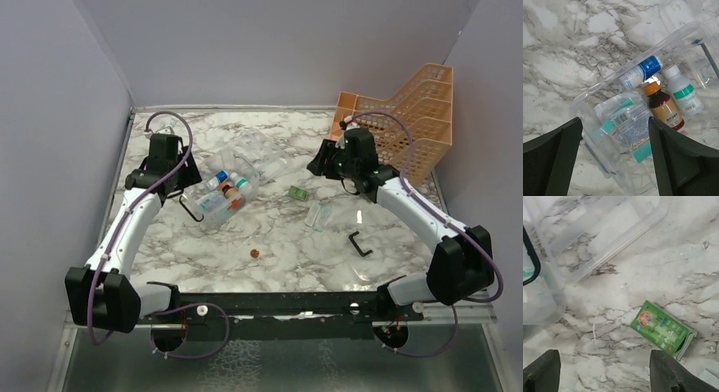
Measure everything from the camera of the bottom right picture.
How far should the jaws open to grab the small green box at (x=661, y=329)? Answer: approximately 3.4 centimeters
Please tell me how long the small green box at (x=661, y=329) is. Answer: approximately 6.1 centimeters
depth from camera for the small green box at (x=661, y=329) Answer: approximately 30.6 centimeters
